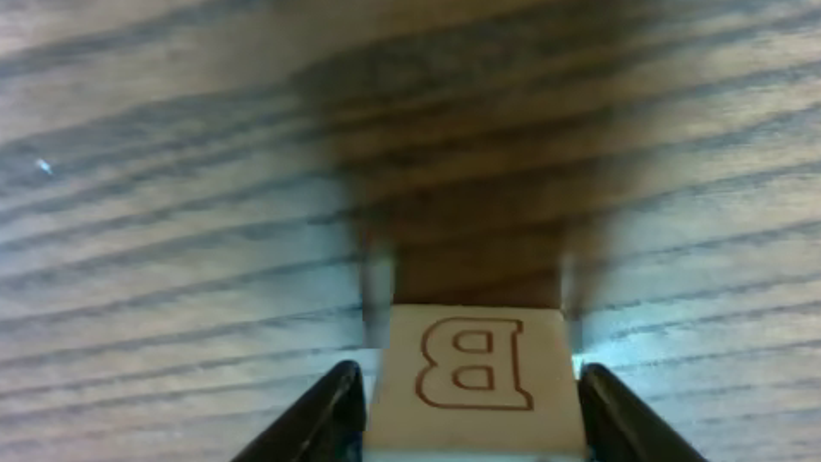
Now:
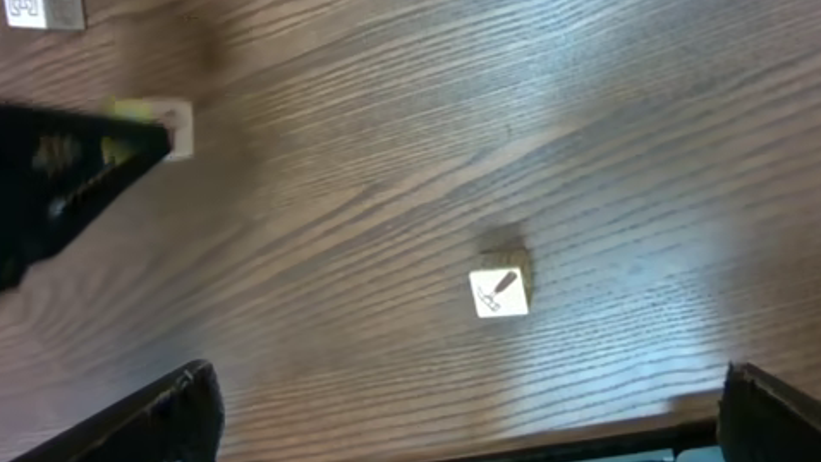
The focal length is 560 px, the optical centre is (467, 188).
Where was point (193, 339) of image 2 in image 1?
out of view
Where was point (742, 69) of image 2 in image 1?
out of view
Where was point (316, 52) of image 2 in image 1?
out of view
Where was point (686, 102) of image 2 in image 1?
out of view
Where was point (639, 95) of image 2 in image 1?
out of view
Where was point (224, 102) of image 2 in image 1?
out of view
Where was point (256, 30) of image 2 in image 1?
out of view
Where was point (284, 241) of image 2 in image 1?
out of view
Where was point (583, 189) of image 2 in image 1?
out of view
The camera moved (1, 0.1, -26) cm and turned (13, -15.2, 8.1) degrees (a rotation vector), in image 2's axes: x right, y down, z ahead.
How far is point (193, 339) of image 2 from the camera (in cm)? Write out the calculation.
In image 1: out of view, so can't triangulate
Estimated depth ≈ 42.1 cm
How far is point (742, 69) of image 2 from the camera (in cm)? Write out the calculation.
In image 1: out of view, so can't triangulate
Estimated depth ≈ 29.2 cm
